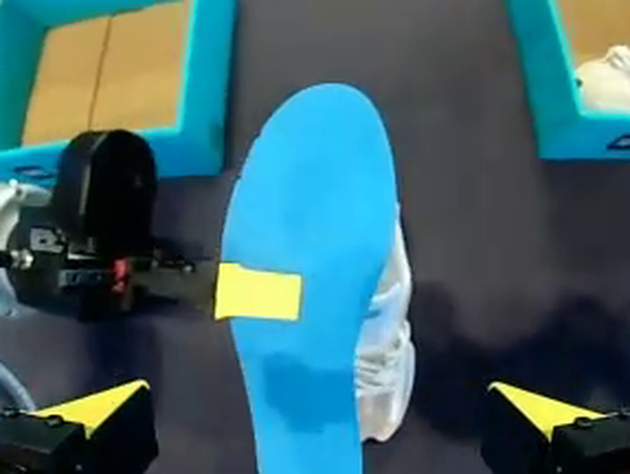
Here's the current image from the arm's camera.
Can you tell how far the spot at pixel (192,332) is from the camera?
about 55.7 centimeters

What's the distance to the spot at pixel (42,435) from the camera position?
about 6.9 centimeters

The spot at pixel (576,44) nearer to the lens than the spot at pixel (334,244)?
no

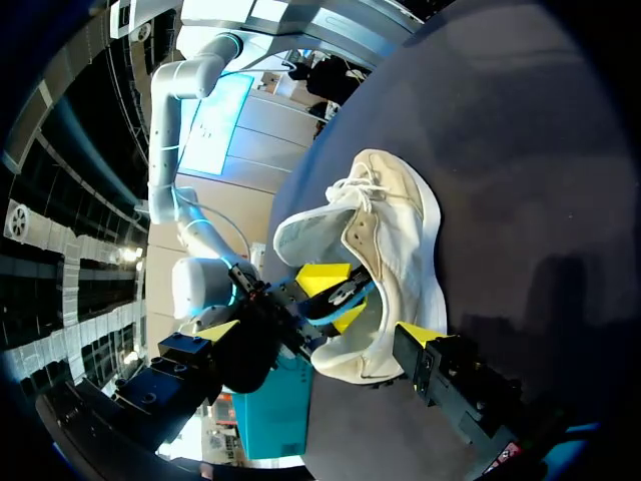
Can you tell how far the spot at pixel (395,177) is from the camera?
about 21.3 centimeters

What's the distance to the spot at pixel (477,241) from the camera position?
about 16.0 centimeters

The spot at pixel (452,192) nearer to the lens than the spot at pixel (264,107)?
yes

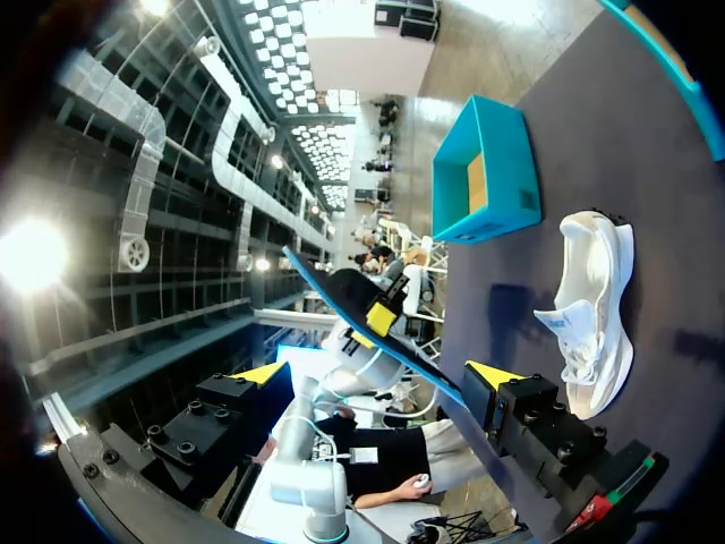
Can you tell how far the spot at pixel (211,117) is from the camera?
about 335.4 centimeters

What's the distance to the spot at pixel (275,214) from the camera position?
about 698.7 centimeters

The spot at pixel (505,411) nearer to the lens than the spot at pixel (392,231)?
yes

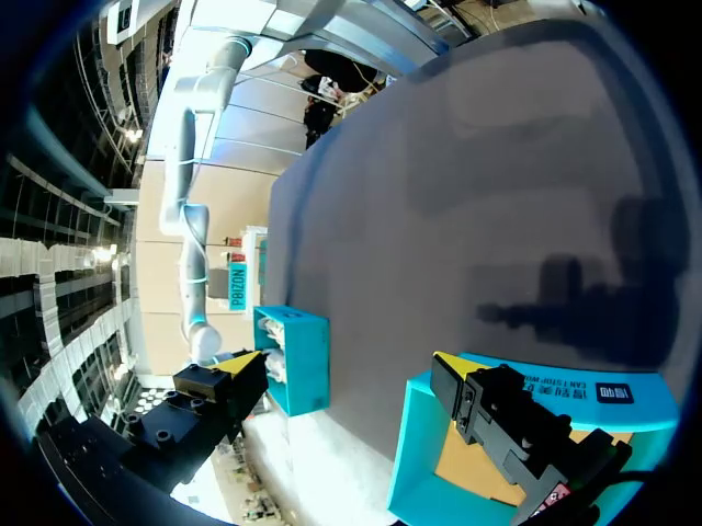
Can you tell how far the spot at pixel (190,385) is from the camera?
about 6.2 centimeters

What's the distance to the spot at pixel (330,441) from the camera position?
about 210.7 centimeters

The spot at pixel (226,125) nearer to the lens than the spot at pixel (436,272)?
no

